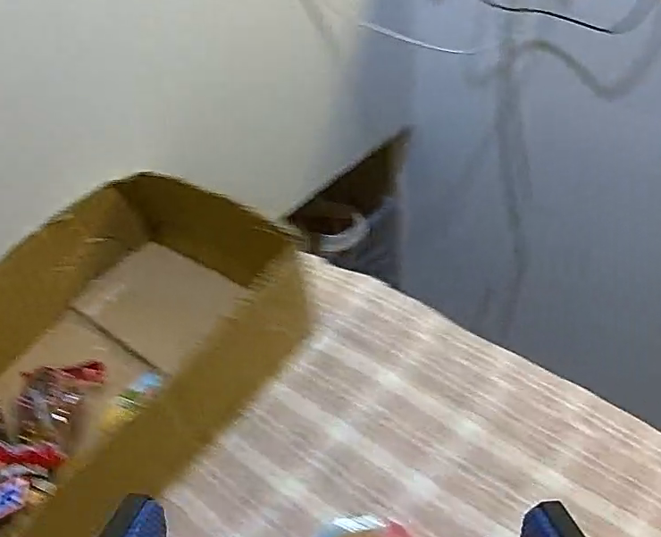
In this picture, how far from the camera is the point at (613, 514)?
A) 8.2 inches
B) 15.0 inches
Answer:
A)
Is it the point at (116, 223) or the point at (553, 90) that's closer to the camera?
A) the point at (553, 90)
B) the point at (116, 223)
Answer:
B)
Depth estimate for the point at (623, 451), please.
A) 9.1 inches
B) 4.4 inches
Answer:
A)
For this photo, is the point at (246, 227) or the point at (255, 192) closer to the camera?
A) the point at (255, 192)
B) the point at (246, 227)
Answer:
B)
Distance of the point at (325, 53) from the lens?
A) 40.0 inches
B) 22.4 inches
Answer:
B)
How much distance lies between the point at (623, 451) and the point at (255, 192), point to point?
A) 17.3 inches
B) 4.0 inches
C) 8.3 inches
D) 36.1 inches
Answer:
A)
